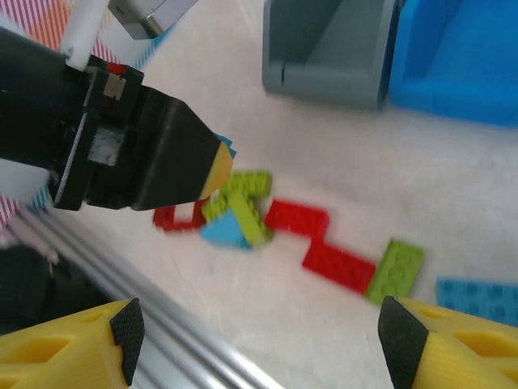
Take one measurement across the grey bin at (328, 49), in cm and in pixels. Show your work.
Physical size ≈ 15.2 cm
Edge pixels: (262, 55), (392, 55)
Size in pixels = 392 - 262 = 130 px
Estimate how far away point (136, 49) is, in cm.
69.7
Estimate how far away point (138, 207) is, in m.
0.161
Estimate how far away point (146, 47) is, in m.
0.714
